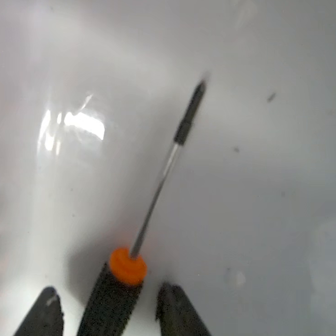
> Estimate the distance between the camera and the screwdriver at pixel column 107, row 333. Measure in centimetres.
Depth: 10.0 cm.
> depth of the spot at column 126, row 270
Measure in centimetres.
The depth is 9.7 cm.
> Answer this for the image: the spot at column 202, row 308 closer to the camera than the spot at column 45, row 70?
no
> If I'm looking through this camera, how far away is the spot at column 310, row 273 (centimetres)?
10.0 cm or so.
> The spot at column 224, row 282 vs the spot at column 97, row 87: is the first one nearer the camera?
no
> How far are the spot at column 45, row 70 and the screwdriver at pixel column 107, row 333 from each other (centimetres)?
roughly 7.7 cm
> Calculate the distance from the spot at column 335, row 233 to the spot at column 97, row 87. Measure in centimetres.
7.3 cm or so.
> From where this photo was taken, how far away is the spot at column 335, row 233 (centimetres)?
It's 9.4 cm away.
